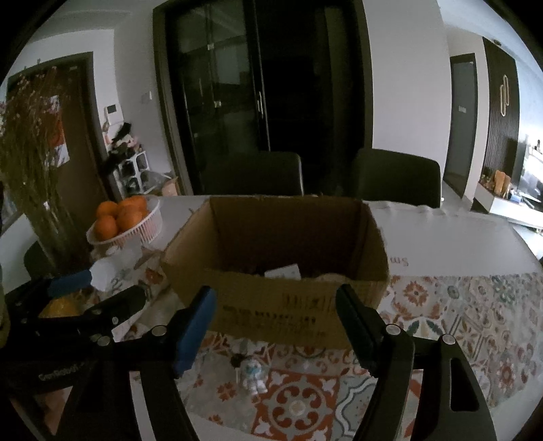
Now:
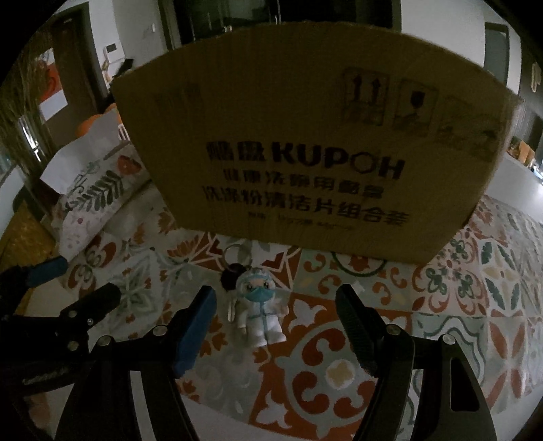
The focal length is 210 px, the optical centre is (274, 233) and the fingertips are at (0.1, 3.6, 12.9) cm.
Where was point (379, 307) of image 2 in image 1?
[319, 374]
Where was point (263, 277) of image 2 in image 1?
[254, 362]
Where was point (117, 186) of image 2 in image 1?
[148, 292]
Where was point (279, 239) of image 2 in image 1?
[263, 338]
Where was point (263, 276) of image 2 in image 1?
[254, 362]
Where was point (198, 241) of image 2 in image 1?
[214, 337]
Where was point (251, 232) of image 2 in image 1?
[246, 335]
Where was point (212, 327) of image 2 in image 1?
[228, 386]
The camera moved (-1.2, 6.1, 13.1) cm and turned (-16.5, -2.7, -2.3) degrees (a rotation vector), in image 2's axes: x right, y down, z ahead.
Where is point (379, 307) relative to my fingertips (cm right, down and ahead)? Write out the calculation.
Same point in image 1: (319, 374)
Lens distortion: too large to triangulate
Depth ≈ 12.9 cm
Right of the camera ≈ 7.4 cm
Down from the camera ≈ 5.3 cm
Offset = (right, down, depth) − fingertips = (7.4, 5.3, 12.9) − (0.1, 3.6, 12.9) = (7.3, 1.7, 0.0) cm
Between the fingers? no
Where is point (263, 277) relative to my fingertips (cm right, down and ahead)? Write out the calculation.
Same point in image 1: (254, 362)
Lens distortion: too large to triangulate
Depth ≈ 12.9 cm
Right of the camera = (x − centre x) × depth ÷ focal length = (263 − 274) × 12.9 ÷ 210 = -0.7 cm
Down from the camera = (y − centre y) × depth ÷ focal length = (277 − 233) × 12.9 ÷ 210 = 2.7 cm
Offset = (right, down, depth) − fingertips = (-0.7, 2.7, 12.9) − (0.1, 3.6, 12.9) = (-0.8, -0.9, 0.0) cm
Between the fingers? yes
